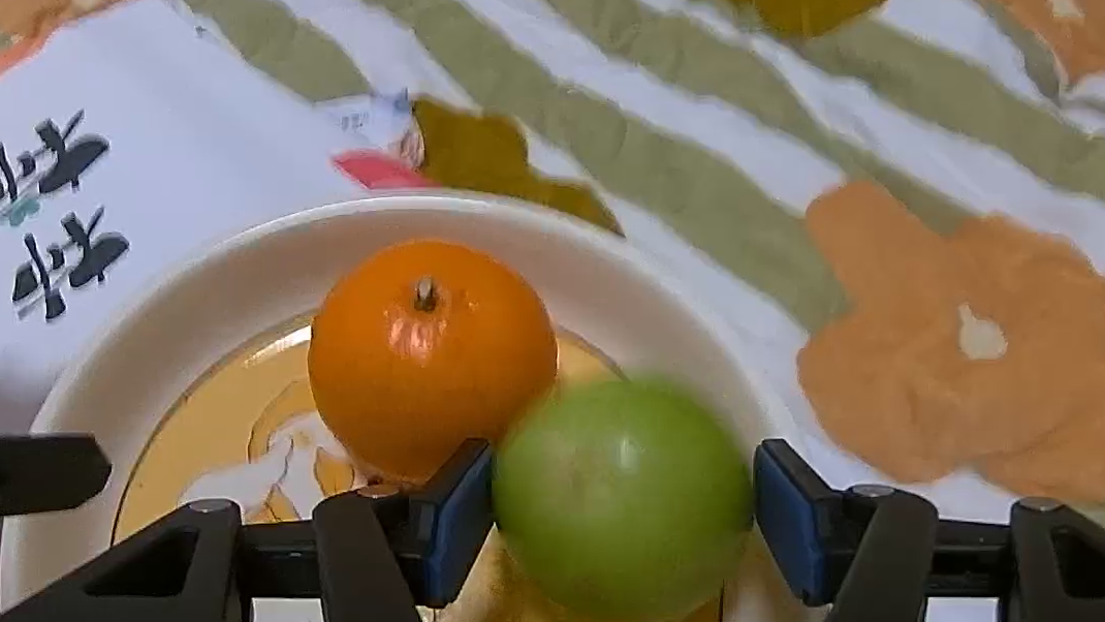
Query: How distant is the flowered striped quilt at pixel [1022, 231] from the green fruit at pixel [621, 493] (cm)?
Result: Estimated: 50 centimetres.
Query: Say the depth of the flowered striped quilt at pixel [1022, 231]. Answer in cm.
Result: Depth: 52 centimetres.
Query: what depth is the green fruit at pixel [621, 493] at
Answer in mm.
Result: Somewhere near 127 millimetres.
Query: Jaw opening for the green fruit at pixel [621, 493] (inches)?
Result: Looks like 2 inches.
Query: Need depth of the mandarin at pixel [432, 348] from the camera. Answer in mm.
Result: Roughly 167 millimetres.
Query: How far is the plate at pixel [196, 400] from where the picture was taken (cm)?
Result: About 20 centimetres from the camera.
